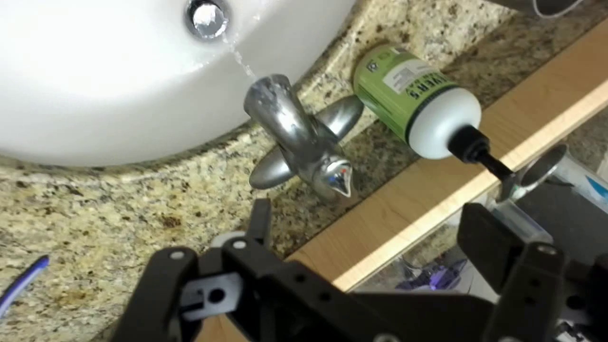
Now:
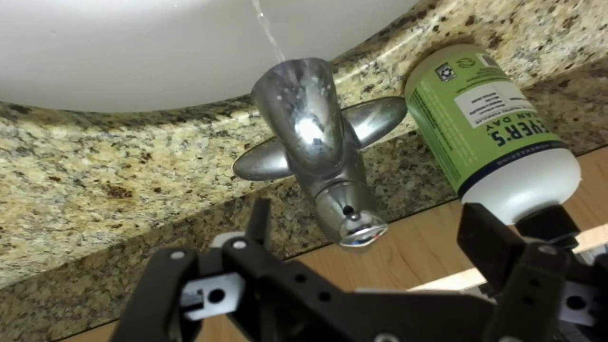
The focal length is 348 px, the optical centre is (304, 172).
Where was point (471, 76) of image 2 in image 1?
[389, 62]
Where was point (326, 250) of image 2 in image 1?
[336, 224]
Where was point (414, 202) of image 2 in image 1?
[391, 168]
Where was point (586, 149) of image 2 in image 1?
[501, 92]
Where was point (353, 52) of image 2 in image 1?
[308, 72]
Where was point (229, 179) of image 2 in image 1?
[249, 194]
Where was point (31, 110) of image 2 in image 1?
[105, 168]
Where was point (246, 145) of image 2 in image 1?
[254, 160]
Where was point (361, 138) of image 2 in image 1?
[336, 133]
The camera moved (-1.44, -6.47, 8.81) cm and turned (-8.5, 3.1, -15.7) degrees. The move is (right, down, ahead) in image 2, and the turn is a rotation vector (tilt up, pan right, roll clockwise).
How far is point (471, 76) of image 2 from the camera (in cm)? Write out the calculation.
Match in image 1: (389, 62)
Lens distortion: small
Corrected for the turn = (389, 62) rotated by (8.5, -3.1, 15.7) degrees = (408, 31)
Disparity in x = 408 - 471 = -63 px
Pixels from centre = 408 - 304 = 104 px
Depth = (focal length * move right - pixels from centre * move ahead) / disparity = (348 * (-1.44) - 104 * 8.81) / (-63) = (-501.12 - 916.24) / (-63) = -1417.36 / (-63) = 22.5 cm
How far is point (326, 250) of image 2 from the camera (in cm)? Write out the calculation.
Match in image 1: (336, 224)
Lens distortion: small
Corrected for the turn = (336, 224) rotated by (8.5, -3.1, 15.7) degrees = (309, 177)
Disparity in y = 177 - 250 = -73 px
Pixels from centre = 177 - 172 = 5 px
Depth = (focal length * move down - pixels from centre * move ahead) / disparity = (348 * (-6.47) - 5 * 8.81) / (-73) = (-2251.56 - 44.05) / (-73) = -2295.61 / (-73) = 31.4 cm
